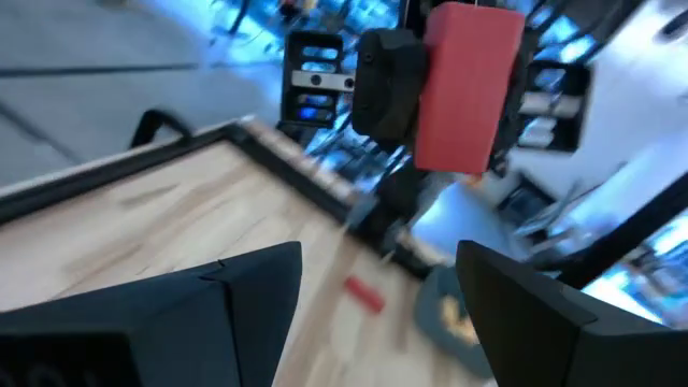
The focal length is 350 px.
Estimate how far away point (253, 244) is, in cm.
54.3
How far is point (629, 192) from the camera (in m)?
3.95
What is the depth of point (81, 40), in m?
2.40
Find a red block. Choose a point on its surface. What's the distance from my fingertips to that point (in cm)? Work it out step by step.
Where the fingertips would meet: at (379, 257), depth ≈ 11.0 cm
Red block: at (471, 39), depth ≈ 14.8 cm
Forward = object depth - fingertip depth = 14.8 - 11.0 = 3.8 cm
Right of the fingertips ≈ 4.3 cm
Down from the fingertips ≈ -8.6 cm
Distance = √(forward² + right² + down²) = √(3.8² + 4.3² + (-8.6)²) = 10.3 cm
